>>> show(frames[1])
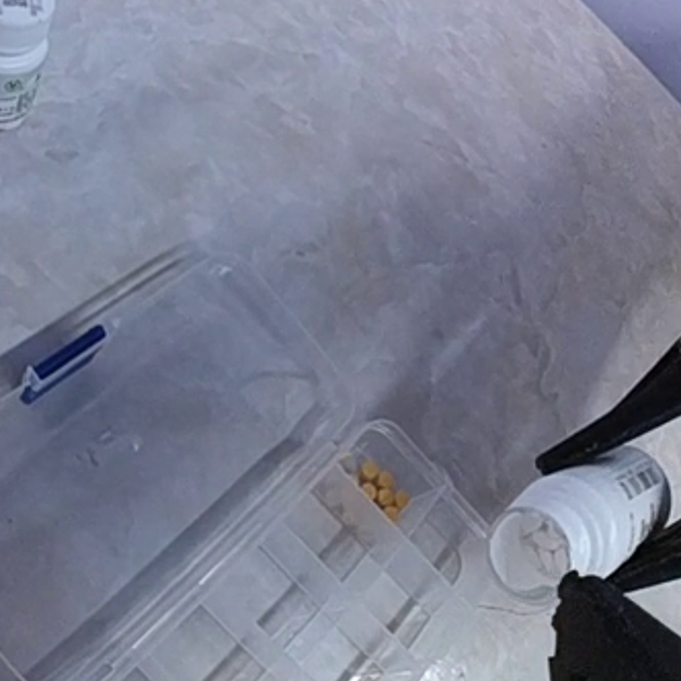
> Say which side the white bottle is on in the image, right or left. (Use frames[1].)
Left.
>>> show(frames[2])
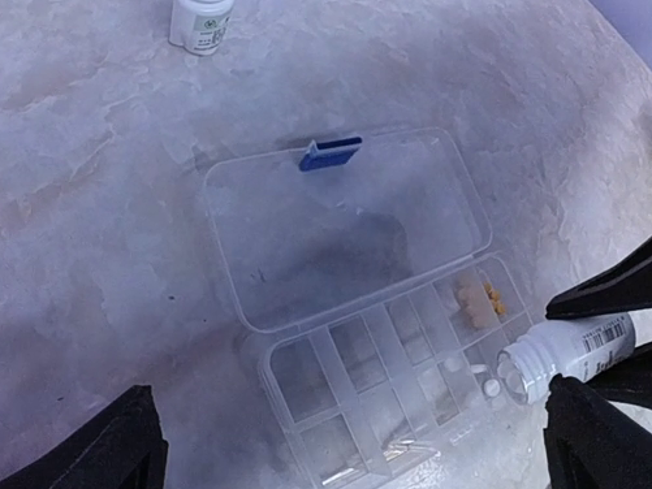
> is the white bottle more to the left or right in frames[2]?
Left.
